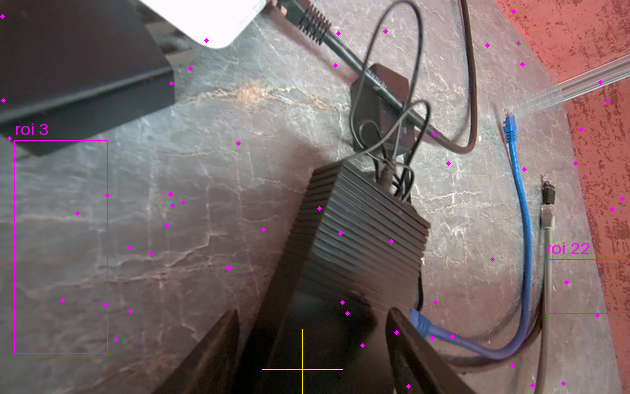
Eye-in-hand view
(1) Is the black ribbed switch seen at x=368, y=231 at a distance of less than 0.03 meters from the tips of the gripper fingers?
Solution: No.
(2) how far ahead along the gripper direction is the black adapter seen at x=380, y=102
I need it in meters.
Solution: 0.088 meters.
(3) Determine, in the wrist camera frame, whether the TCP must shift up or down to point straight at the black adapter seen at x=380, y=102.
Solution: Up.
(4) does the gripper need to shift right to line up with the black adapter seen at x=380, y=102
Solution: Yes.
